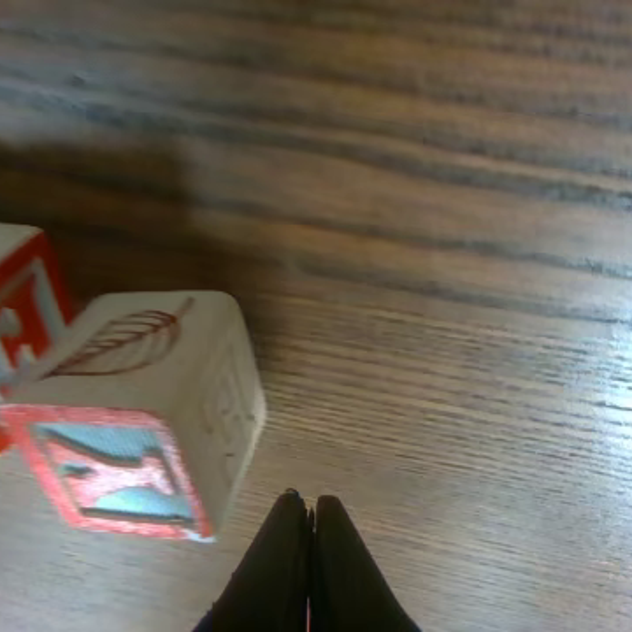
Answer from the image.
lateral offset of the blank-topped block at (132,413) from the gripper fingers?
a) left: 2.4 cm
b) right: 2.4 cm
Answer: a
